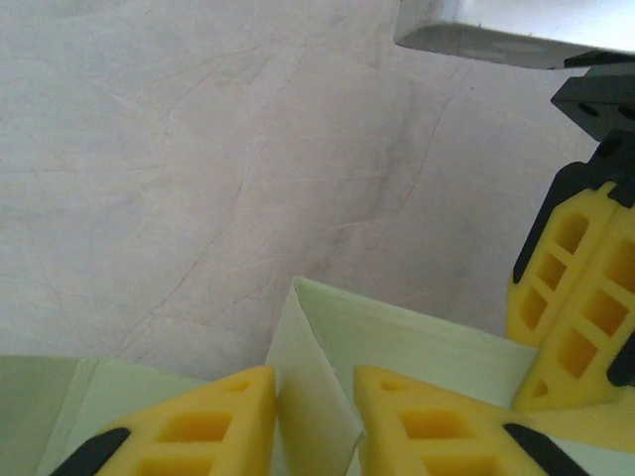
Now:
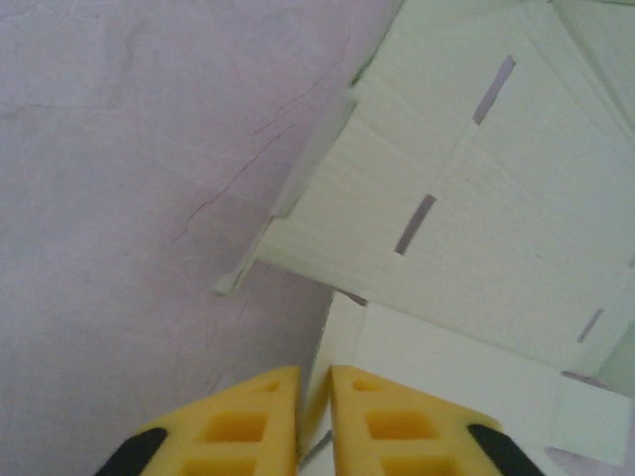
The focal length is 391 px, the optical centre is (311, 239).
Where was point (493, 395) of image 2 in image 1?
out of view
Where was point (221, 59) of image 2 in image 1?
[38, 294]
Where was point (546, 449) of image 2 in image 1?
out of view
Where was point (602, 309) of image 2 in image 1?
out of view
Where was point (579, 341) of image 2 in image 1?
out of view
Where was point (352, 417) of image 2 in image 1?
on the gripper
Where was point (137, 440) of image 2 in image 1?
on the gripper
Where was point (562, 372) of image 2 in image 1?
out of view
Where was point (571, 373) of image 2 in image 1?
out of view
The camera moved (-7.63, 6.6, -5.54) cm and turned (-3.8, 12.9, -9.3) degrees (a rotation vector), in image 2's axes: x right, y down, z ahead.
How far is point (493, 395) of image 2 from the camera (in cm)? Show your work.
Same point in image 1: out of view, so can't triangulate
Estimated depth ~ 16.4 cm
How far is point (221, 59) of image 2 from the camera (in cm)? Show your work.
Same point in image 1: (38, 294)
Lens distortion: small
Corrected for the turn = (38, 294) rotated by (3.8, -12.9, 9.3) degrees = (-124, 214)
Disparity in x = -124 - 221 = -345 px
Pixels from centre = -124 - 311 = -435 px
Depth = (focal length * move right - pixels from centre * move ahead) / disparity = (391 * (-7.63) - (-435) * (-5.54)) / (-345) = (-2983.33 - 2409.9) / (-345) = -5393.23 / (-345) = 15.6 cm
